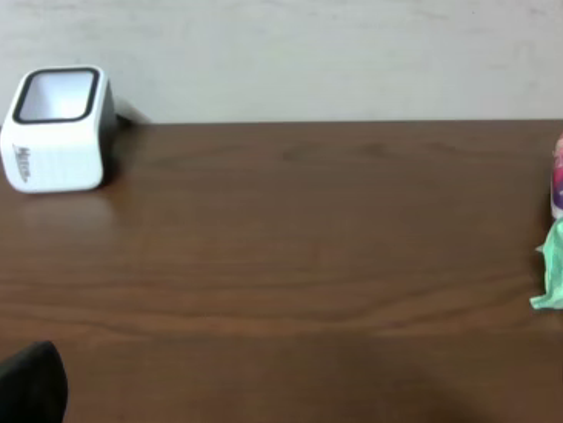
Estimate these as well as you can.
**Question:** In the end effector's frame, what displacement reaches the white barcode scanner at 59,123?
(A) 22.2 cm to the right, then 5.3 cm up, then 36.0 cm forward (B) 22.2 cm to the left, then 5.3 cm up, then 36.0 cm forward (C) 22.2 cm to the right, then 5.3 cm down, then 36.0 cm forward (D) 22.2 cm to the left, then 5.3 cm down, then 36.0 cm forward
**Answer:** D

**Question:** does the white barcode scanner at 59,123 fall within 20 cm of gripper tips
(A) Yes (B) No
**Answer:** B

